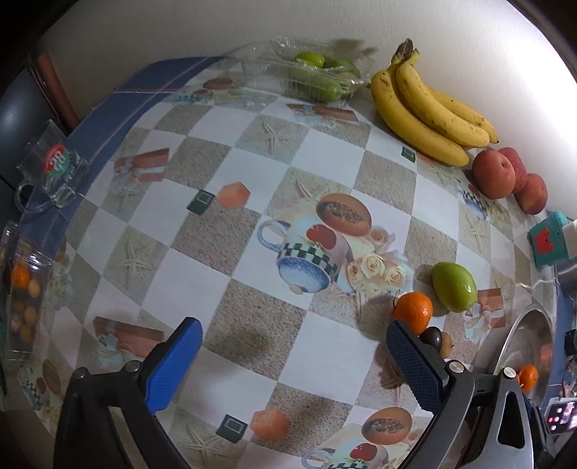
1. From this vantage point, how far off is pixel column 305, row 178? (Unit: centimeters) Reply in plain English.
In this image, the depth of pixel column 305, row 178 is roughly 21.1 centimeters.
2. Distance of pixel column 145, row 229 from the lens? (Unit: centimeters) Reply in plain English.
In this image, the depth of pixel column 145, row 229 is roughly 18.7 centimeters.
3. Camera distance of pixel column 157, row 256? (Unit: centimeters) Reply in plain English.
The depth of pixel column 157, row 256 is 18.0 centimeters.
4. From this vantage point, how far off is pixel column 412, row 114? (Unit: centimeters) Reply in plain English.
In camera coordinates, pixel column 412, row 114 has a depth of 21.6 centimeters.
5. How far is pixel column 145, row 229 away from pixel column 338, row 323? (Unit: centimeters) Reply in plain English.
The distance of pixel column 145, row 229 from pixel column 338, row 323 is about 20.3 centimeters.
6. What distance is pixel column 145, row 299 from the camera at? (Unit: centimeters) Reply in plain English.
Pixel column 145, row 299 appears at a camera distance of 16.6 centimeters.
